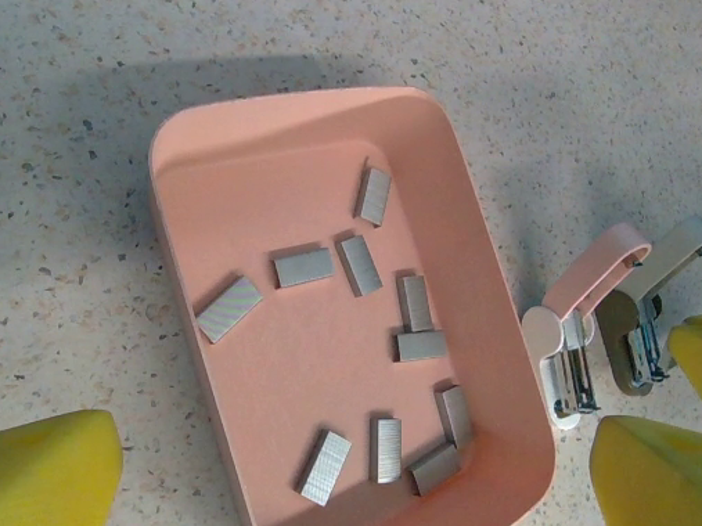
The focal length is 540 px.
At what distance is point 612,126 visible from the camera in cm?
36.8

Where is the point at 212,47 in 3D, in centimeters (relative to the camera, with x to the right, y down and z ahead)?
(-6.1, -9.4, 23.1)

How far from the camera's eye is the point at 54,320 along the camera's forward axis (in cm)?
18.5

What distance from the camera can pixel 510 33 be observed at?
33.3 centimetres

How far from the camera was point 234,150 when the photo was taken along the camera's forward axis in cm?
22.0

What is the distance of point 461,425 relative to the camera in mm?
254

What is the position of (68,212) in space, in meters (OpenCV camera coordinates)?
(-0.102, -0.018, 0.192)

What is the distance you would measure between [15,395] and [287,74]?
170 mm

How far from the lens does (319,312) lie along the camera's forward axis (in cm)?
23.2

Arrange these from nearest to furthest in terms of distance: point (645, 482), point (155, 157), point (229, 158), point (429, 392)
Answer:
point (645, 482)
point (155, 157)
point (229, 158)
point (429, 392)

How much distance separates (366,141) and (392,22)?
7.7cm

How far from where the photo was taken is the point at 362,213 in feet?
0.804

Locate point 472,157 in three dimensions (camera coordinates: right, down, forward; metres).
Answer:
(0.067, -0.059, 0.297)

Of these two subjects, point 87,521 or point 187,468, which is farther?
point 187,468

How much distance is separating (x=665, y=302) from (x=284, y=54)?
294 millimetres

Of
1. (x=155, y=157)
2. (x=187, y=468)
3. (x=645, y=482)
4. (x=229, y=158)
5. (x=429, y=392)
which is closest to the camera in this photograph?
(x=645, y=482)

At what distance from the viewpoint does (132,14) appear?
8.50 inches

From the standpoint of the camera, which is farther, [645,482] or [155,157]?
[155,157]

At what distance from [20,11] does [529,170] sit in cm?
26.3

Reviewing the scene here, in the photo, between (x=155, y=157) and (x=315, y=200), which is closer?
(x=155, y=157)

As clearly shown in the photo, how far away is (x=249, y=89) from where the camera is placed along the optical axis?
0.775 ft

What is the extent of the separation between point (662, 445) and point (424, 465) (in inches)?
6.83

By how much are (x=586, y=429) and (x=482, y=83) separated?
0.205m
